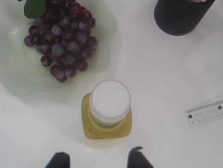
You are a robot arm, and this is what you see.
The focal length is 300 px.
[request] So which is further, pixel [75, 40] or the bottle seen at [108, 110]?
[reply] Pixel [75, 40].
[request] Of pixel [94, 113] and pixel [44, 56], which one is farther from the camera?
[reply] Pixel [44, 56].
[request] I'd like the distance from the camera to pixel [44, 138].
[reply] Around 47.0 cm.
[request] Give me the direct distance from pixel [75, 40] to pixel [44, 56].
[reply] Around 6.9 cm.
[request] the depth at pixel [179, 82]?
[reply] Around 50.9 cm.
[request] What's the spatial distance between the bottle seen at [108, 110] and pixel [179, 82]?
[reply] Around 26.1 cm.
